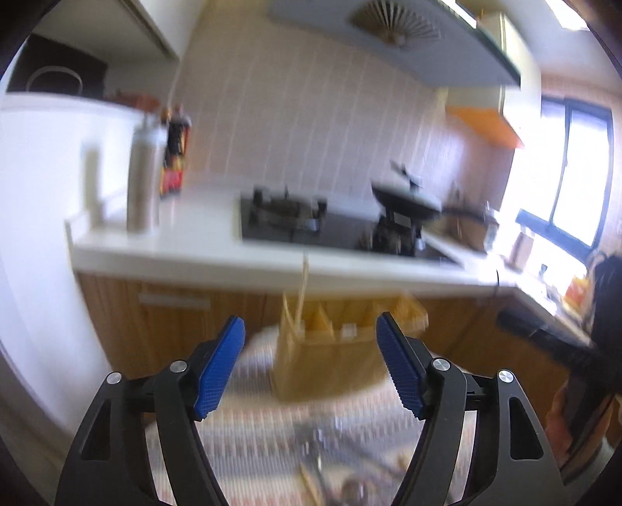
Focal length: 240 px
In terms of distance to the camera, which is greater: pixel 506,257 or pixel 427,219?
pixel 506,257
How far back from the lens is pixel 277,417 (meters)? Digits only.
0.263
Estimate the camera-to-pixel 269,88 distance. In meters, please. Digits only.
0.729
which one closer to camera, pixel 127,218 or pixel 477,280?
pixel 127,218
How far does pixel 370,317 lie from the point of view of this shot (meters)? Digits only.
0.336
